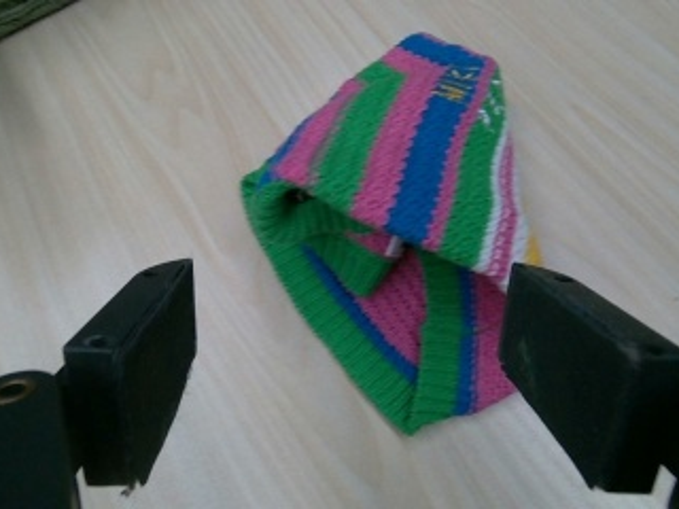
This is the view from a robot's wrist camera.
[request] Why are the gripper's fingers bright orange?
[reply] The gripper's fingers are not bright orange; they are black.
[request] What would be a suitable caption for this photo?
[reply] Striped knitted item between gripper fingers
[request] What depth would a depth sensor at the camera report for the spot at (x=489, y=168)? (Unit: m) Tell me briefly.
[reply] Estimated at 0.183 meters.
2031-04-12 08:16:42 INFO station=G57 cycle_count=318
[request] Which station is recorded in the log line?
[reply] The station recorded in the log line is G57.
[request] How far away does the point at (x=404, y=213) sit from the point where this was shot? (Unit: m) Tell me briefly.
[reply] Around 0.163 meters.
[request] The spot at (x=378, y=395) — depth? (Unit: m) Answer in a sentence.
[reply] It's roughly 0.199 meters from the lens.
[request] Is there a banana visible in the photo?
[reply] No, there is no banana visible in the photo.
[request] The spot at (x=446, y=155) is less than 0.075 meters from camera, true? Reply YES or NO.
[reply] NO
